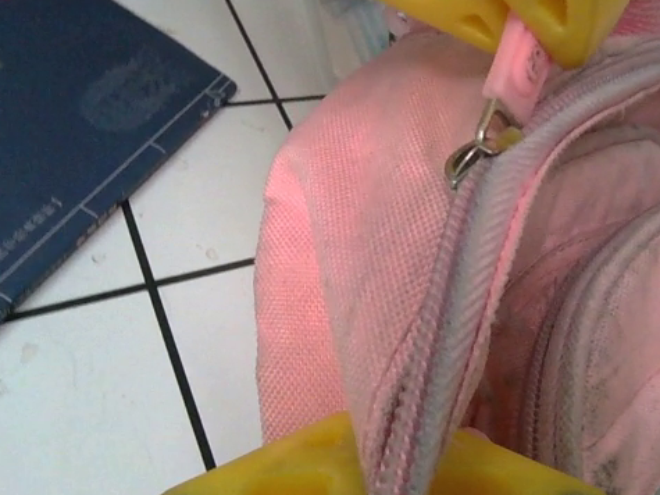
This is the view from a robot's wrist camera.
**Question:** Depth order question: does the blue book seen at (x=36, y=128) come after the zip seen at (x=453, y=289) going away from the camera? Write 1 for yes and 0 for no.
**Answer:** 1

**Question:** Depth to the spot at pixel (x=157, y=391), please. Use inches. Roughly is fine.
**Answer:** 9

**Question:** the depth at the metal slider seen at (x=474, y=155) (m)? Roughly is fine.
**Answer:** 0.07

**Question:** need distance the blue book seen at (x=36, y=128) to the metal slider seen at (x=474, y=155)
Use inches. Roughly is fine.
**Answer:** 10

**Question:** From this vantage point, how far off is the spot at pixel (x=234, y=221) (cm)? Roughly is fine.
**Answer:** 27

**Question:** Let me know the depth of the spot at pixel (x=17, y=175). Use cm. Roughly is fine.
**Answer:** 24

